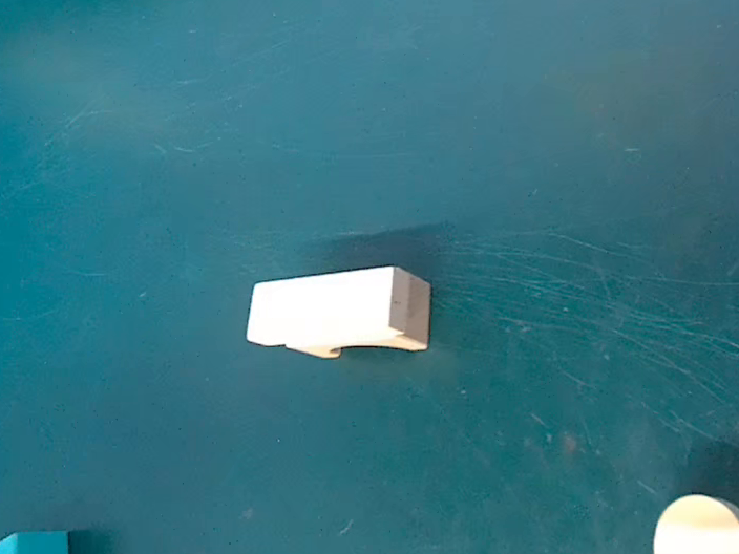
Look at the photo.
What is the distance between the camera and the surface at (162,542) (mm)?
401
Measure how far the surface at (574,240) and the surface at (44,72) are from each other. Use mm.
466
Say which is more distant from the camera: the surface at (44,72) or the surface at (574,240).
surface at (44,72)
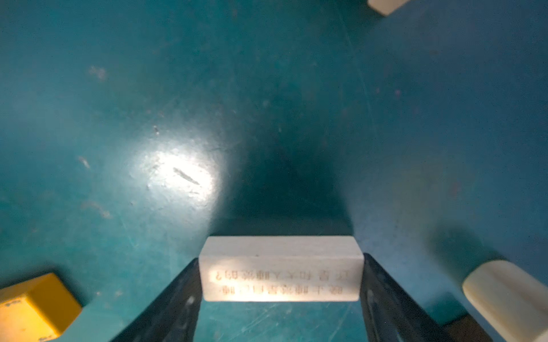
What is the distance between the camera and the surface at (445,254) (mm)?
103
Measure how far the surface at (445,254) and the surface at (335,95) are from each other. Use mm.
101
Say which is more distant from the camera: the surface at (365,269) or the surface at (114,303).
surface at (114,303)
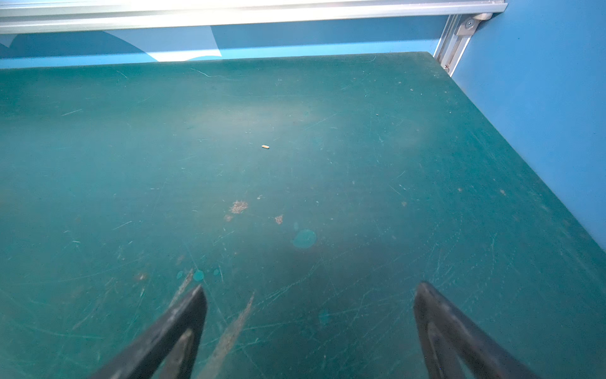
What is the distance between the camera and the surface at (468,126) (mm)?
261
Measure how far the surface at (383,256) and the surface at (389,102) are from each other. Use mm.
204
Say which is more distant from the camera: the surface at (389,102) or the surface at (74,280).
surface at (389,102)
